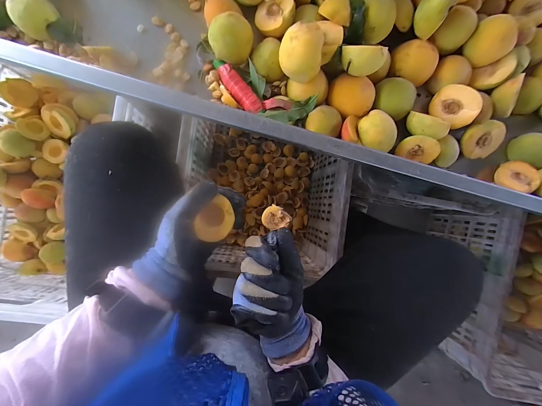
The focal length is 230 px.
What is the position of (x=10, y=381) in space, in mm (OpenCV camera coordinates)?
(-215, 148, 193)

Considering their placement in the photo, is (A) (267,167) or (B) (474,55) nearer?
(B) (474,55)

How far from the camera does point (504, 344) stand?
2.503ft

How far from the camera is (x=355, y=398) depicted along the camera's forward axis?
0.222 metres

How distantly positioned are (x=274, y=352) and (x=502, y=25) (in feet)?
1.816

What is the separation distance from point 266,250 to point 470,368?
697mm

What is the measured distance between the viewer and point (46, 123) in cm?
54.7

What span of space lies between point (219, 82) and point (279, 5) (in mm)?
134

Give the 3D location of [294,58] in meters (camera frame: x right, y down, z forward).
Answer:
(0.029, -0.181, 0.291)

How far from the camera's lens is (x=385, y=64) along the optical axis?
0.346 meters

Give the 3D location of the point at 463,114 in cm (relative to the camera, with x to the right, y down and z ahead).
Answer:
(29.5, -13.6, 35.6)

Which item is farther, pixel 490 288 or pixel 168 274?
pixel 490 288

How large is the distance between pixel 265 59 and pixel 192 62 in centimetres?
10.7

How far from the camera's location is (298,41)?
0.281 meters

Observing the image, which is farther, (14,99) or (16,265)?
(16,265)

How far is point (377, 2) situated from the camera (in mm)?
311

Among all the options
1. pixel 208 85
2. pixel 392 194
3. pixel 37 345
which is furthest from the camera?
pixel 392 194

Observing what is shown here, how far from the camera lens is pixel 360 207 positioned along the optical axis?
0.774 metres

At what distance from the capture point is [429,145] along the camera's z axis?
344 millimetres

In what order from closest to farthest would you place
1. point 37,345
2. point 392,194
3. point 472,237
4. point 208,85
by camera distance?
point 37,345, point 208,85, point 392,194, point 472,237

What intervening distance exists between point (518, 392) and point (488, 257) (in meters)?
0.305

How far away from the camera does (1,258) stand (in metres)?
0.623

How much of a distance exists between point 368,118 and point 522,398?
753 millimetres
